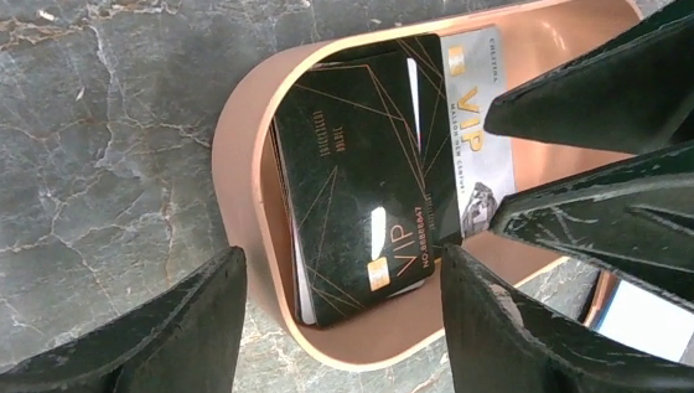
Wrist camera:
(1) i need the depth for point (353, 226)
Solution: roughly 18.3 cm
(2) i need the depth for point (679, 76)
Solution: roughly 16.6 cm
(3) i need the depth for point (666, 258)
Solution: roughly 15.0 cm
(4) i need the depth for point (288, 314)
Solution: roughly 14.6 cm
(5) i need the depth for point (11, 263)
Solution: roughly 14.7 cm
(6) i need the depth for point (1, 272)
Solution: roughly 14.6 cm
